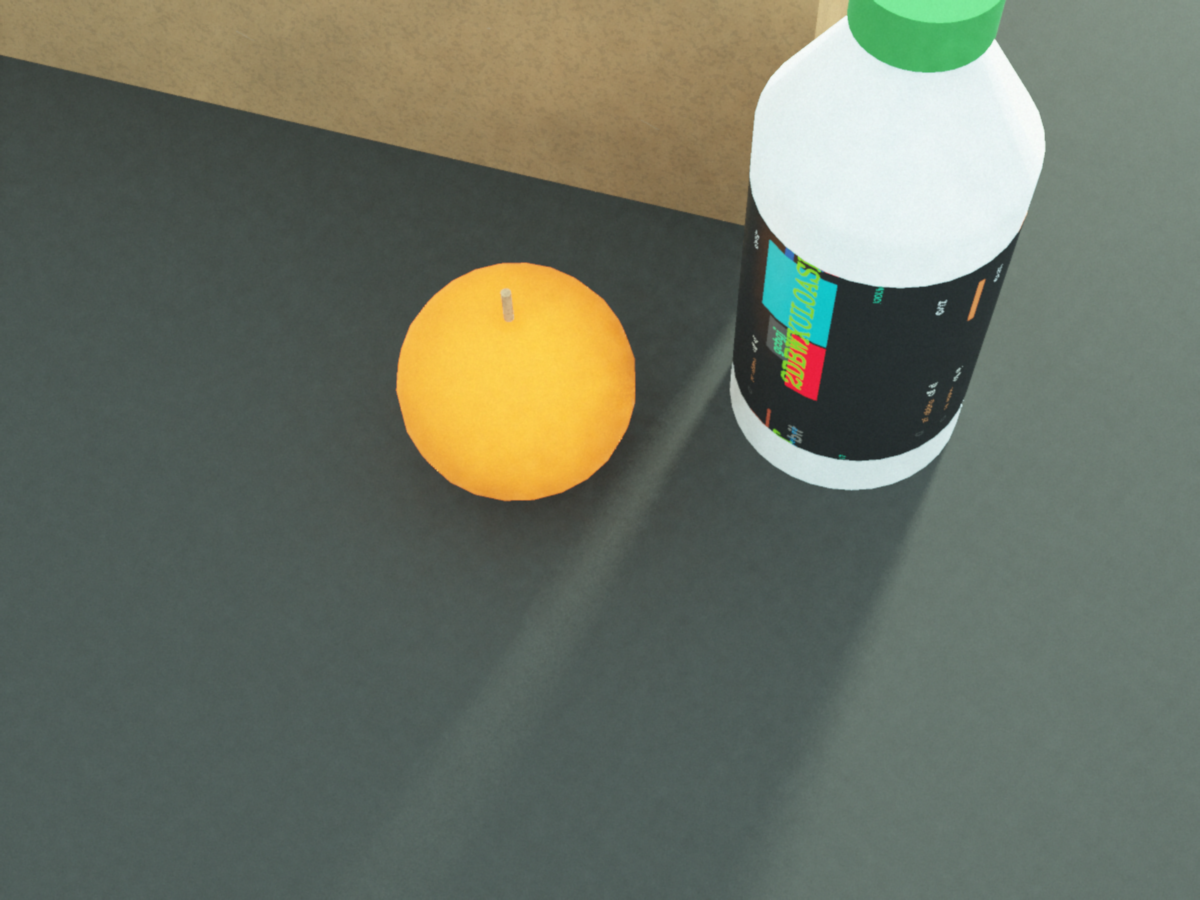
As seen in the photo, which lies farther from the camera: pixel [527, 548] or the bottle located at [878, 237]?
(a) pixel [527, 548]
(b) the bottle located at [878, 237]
a
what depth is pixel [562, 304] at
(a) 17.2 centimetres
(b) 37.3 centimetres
b
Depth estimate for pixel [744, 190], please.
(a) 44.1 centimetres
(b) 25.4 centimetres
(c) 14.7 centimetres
a
